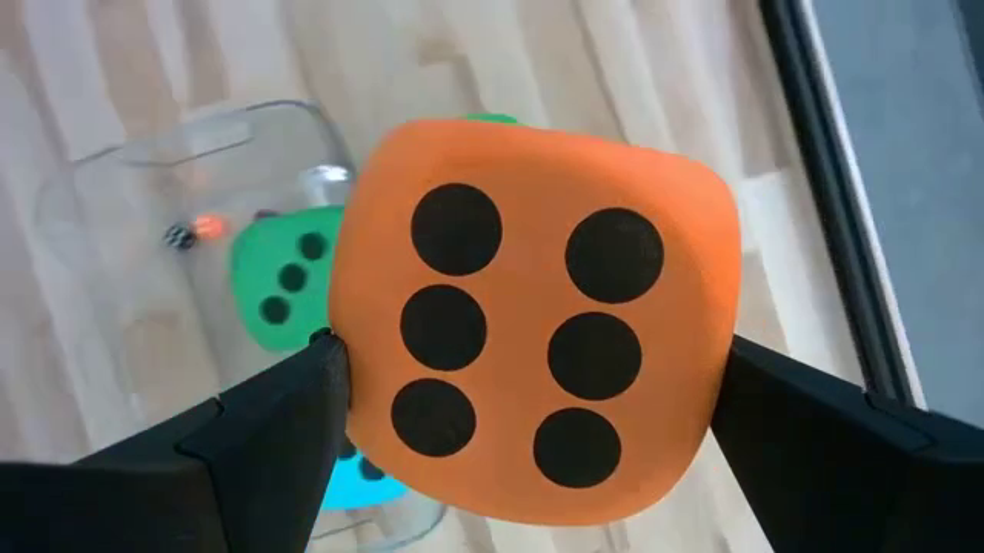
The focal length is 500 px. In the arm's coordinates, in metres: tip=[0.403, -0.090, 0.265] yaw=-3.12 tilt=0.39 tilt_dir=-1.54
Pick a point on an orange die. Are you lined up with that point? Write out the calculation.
Orange die: at (529, 321)
Going straight down, the gripper lands at: (535, 362)
Error right in the image: about -0.002 m
Error up in the image: about 0.009 m
Image right, in the arm's axes = (cos(yaw), sin(yaw)) = (cos(-3.12), sin(-3.12)) = (-1.000, -0.022)
Image up, in the arm's axes = (-sin(yaw), cos(yaw)) = (0.022, -1.000)
Move = error right * image right + error up * image up = -0.002 * (-1.000, -0.022) + 0.009 * (0.022, -1.000) = (0.002, -0.009) m
Target = tip + move = (0.403, -0.090) + (0.002, -0.009) = (0.405, -0.099) m
Length of the move = sqrt(0.002^2 + (-0.009)^2) = 0.009 m
Lined up (within 0.02 m)? 0.009 < 0.02, so yes
